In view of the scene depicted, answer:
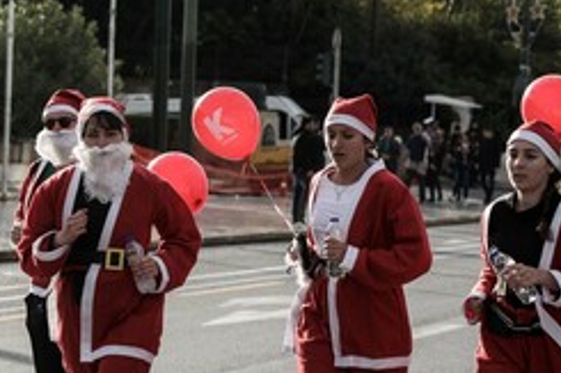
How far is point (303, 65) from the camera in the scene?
5668 cm

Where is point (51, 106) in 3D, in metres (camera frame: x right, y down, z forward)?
(-0.96, -0.34, 7.50)

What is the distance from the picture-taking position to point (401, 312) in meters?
6.46

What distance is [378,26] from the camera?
53.9m

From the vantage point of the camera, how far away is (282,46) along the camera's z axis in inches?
2227

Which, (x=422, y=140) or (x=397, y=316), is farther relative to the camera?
(x=422, y=140)

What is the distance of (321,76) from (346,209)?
97.3ft

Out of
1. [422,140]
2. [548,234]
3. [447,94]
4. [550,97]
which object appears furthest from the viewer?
[447,94]

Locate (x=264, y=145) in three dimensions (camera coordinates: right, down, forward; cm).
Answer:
(-36, -95, 4045)

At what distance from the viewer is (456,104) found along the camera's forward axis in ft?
166

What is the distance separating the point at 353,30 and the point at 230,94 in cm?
4932

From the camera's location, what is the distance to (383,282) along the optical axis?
6.27 m

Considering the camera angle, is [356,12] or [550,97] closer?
[550,97]

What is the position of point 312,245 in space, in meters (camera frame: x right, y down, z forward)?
(0.12, 0.22, 6.41)

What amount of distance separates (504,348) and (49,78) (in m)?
27.5

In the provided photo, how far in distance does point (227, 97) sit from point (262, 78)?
49.2 metres

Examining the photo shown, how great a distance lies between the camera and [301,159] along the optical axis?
27395mm

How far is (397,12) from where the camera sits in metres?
59.1

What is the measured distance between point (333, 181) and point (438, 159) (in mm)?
33653

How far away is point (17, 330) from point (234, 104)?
21.7ft

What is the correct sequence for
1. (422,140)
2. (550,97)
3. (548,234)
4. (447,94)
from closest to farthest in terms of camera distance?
1. (548,234)
2. (550,97)
3. (422,140)
4. (447,94)

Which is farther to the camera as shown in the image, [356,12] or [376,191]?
[356,12]

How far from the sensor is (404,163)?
119 feet
